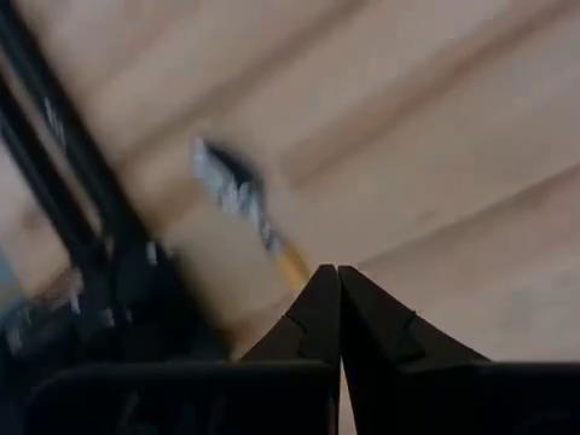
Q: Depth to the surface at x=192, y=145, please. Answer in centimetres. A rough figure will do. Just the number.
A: 30
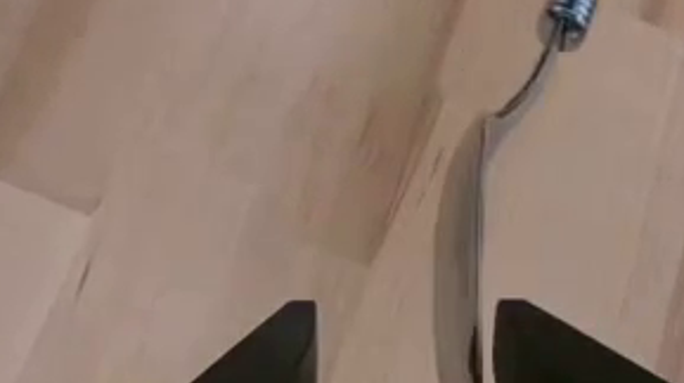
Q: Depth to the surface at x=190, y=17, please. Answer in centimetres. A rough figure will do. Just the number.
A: 28
